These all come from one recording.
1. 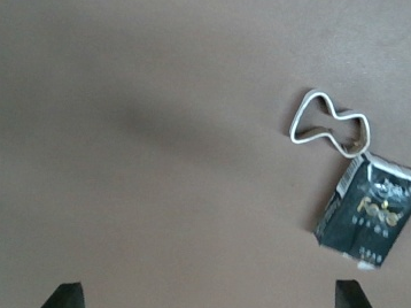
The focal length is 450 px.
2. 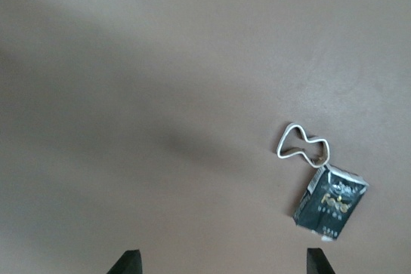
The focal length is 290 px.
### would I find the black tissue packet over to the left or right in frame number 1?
Right

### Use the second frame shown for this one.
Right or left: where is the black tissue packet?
Right

